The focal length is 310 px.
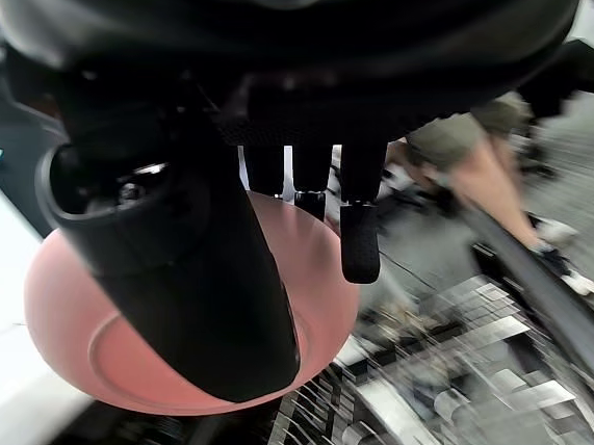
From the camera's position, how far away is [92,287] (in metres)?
0.119

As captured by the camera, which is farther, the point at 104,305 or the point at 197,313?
the point at 104,305

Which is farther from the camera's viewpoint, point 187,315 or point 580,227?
point 580,227

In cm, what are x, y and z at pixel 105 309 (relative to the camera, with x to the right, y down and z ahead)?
(-7.6, 3.4, 12.1)

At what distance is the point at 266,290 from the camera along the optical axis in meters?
0.070

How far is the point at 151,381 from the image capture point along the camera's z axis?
155mm

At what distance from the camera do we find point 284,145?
7.3 centimetres

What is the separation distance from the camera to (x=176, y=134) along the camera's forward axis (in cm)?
5.1

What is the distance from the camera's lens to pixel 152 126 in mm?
50

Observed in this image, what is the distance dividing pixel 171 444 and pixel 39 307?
23.8cm

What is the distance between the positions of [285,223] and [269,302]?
70 millimetres

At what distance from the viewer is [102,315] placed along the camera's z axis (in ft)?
0.402

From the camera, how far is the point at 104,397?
15.3 centimetres

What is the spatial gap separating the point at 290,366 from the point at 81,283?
8.9cm

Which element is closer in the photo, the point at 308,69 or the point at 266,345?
the point at 308,69

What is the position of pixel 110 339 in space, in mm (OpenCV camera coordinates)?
(-79, 50, 131)

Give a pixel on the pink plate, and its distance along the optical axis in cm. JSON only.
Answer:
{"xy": [111, 364], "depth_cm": 14.0}

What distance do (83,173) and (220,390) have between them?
5.9 centimetres
